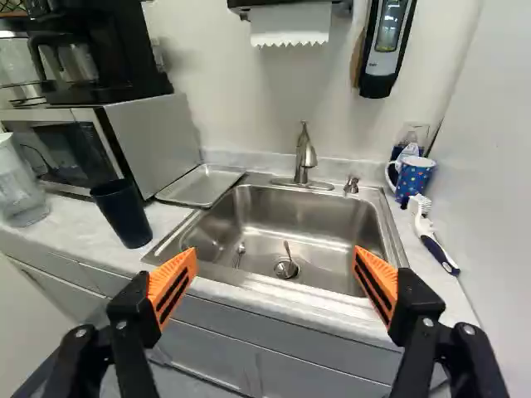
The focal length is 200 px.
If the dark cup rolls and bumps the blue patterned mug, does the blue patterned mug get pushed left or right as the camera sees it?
Right

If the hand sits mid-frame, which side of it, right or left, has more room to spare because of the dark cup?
Right

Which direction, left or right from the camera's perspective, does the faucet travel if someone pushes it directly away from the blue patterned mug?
Left

